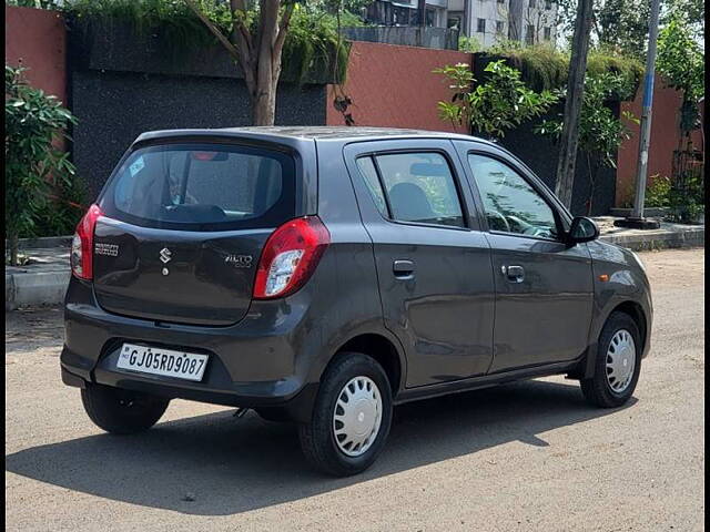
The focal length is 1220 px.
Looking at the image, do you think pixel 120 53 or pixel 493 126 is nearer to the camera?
pixel 120 53

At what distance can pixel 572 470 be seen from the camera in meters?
6.15

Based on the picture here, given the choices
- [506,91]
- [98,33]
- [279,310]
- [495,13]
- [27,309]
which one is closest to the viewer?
[279,310]

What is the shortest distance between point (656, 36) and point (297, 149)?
48.7ft

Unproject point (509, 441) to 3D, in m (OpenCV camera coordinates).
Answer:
(0.85, 0.97, 6.74)

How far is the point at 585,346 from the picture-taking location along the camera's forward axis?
288 inches

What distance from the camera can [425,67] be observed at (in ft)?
61.0

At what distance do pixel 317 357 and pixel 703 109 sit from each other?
60.9 ft

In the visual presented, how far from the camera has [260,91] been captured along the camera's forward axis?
1395cm

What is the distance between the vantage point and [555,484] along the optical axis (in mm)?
5875

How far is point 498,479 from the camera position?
19.5 ft

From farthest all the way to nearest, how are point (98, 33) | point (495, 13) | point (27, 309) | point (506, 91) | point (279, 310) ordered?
point (495, 13) > point (506, 91) > point (98, 33) > point (27, 309) > point (279, 310)

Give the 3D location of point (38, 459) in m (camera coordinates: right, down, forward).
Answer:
(-1.57, 0.96, 6.07)

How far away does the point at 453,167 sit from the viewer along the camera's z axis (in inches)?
262

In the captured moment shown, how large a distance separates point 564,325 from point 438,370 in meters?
1.14

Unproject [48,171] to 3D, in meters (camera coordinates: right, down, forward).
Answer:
(-2.81, -0.87, 11.19)

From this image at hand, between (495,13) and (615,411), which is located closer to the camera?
(615,411)

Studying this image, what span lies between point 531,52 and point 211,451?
1496cm

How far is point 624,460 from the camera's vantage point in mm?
6355

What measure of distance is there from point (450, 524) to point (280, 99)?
457 inches

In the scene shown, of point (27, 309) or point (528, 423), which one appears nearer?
point (528, 423)

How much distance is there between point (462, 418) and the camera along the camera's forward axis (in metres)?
7.29

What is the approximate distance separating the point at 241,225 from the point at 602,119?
14810mm
